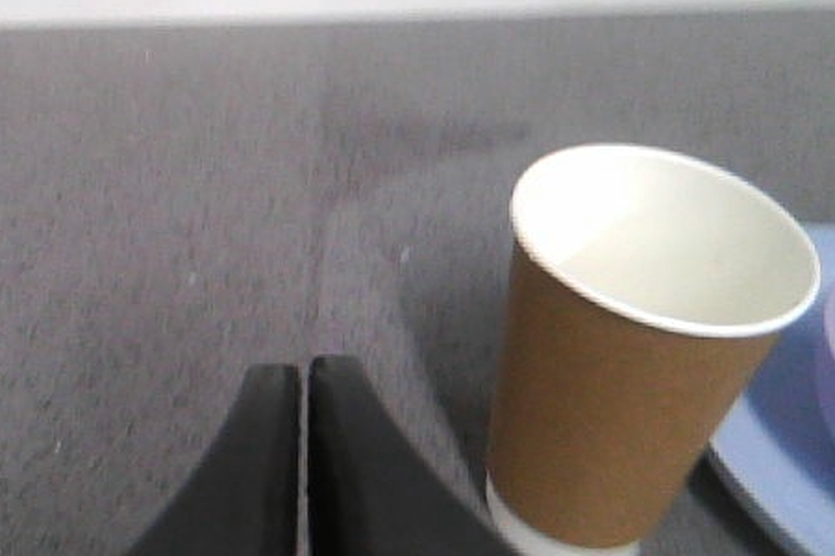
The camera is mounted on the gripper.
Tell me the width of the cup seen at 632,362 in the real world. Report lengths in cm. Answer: 7 centimetres.
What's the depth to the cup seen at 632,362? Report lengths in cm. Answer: 26 centimetres.
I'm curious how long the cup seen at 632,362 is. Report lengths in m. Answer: 0.14 metres.
